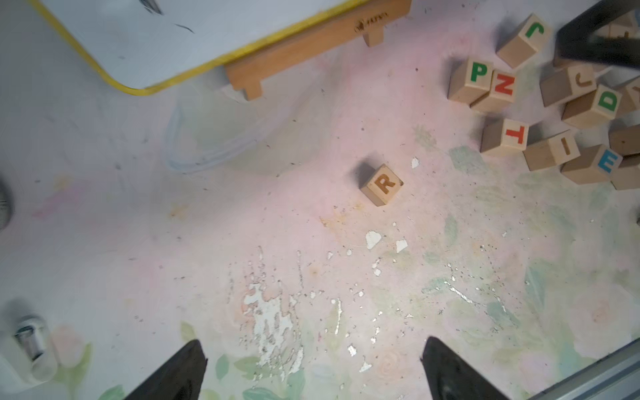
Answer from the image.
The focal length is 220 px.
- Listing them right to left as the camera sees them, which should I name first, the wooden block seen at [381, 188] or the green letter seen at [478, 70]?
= the green letter
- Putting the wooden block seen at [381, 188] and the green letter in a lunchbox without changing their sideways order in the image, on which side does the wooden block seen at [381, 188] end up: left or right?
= left
